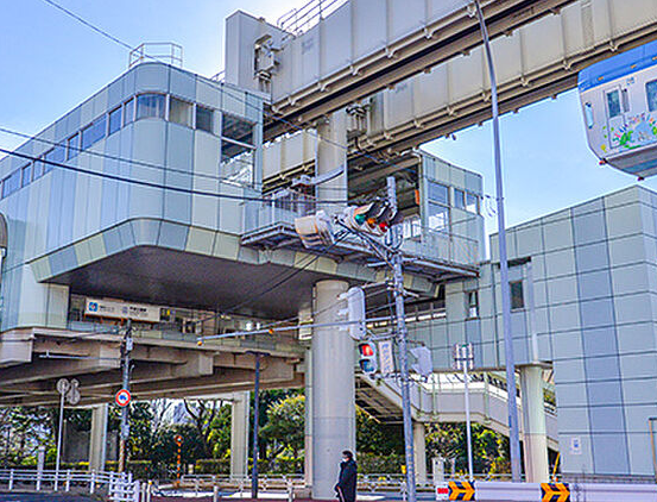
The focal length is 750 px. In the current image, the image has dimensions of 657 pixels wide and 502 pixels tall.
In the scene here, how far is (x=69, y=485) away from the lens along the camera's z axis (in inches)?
1295

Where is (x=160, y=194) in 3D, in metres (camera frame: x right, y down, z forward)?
(-5.75, -1.94, 25.57)

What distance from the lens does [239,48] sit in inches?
1200

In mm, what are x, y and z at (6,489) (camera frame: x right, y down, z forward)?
(-15627, 11558, 36114)

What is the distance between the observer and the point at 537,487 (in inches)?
667

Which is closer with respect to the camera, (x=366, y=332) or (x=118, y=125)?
(x=366, y=332)

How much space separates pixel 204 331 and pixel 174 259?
7374mm

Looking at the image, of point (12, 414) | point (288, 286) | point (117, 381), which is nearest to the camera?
point (288, 286)

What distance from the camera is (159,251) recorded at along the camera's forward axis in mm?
26311

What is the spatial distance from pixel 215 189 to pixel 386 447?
2397 cm

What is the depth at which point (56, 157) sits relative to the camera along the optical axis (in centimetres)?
3113

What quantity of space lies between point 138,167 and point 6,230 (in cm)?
1137

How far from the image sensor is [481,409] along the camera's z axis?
3443cm

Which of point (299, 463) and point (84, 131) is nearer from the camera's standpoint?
point (84, 131)

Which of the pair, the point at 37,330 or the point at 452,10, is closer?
the point at 452,10

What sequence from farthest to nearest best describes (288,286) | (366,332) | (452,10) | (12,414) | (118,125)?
(12,414) > (288,286) > (118,125) > (452,10) > (366,332)

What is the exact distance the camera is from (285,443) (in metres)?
54.7

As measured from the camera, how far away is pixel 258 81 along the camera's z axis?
3045cm

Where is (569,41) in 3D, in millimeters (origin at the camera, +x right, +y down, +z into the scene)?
(7851, -6838, 24678)

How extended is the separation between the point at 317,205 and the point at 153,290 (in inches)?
347

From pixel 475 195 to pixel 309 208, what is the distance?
1159cm

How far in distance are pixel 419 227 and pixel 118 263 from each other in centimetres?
1267

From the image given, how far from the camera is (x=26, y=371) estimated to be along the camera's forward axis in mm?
38601
